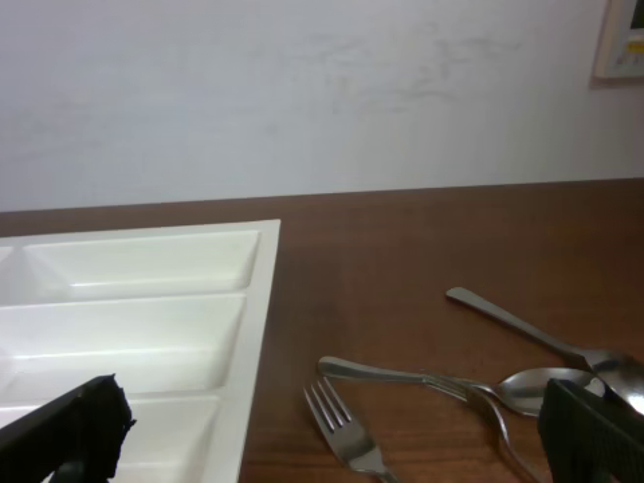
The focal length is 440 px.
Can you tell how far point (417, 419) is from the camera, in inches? 11.4 in
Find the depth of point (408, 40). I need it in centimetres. 54.1 cm
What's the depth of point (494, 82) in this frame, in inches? 22.1 in
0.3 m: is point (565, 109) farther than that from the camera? yes
